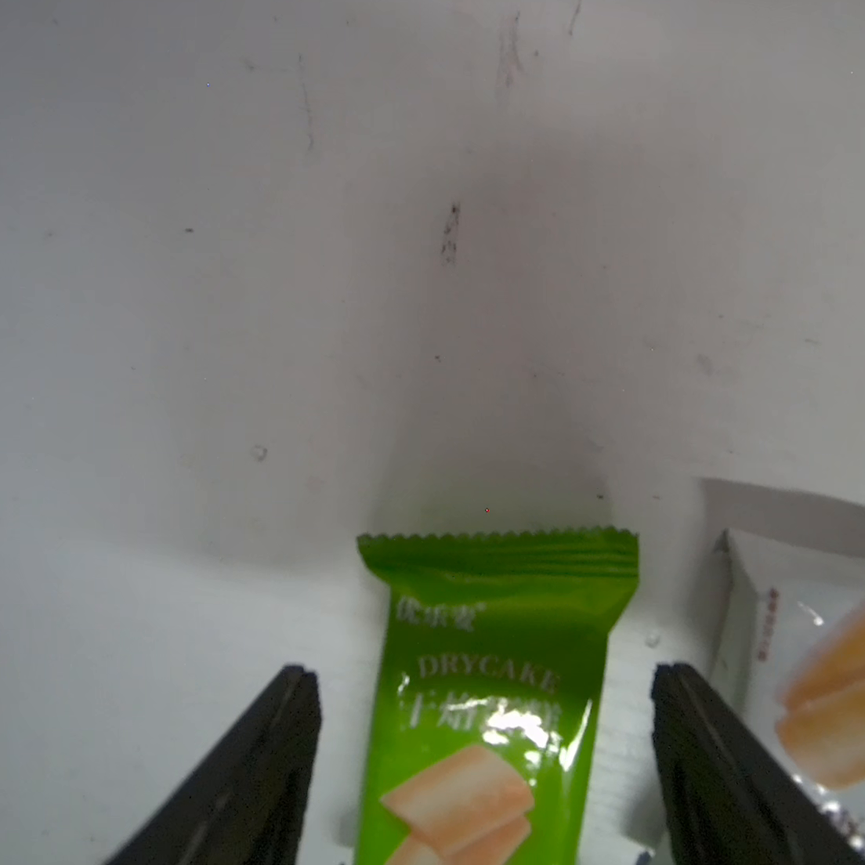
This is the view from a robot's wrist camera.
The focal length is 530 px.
If an outpainting tool extended the scene outward past the green cookie packet at pixel x=508, y=607, away from the white cookie packet at pixel x=848, y=653, which border would grow, left or right?
Answer: Left.
If someone behind the camera can't find the white cookie packet at pixel x=848, y=653, should I say check to the left or right of the green cookie packet at pixel x=508, y=607?
Answer: Right.
